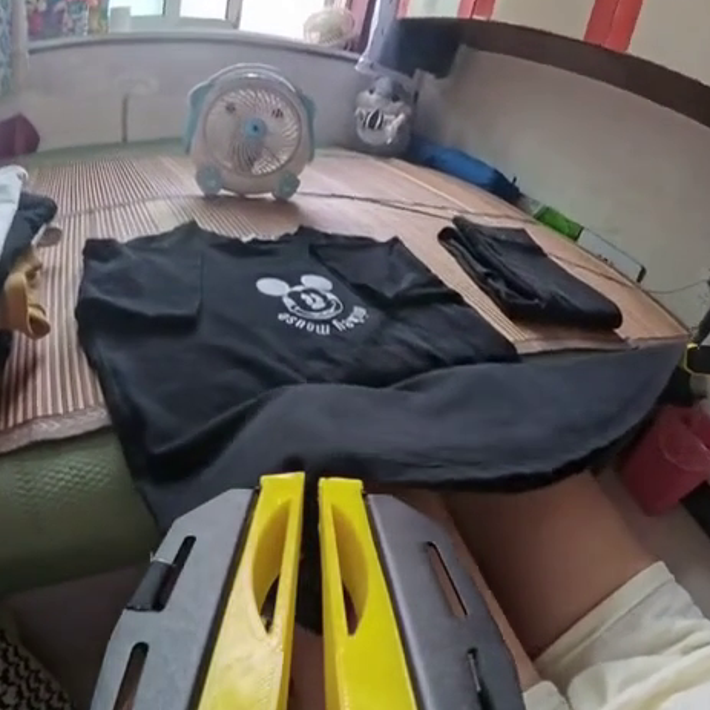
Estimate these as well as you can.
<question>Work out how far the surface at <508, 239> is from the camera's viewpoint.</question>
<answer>Looks like 1032mm.</answer>
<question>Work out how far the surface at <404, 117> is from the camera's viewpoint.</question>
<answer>Looks like 1981mm.</answer>
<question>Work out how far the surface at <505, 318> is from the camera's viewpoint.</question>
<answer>Looks like 779mm.</answer>
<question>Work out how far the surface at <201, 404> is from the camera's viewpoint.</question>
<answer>Looks like 421mm.</answer>
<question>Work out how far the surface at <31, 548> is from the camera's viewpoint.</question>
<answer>Looks like 310mm.</answer>
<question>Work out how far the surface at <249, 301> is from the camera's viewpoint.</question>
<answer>Looks like 614mm.</answer>
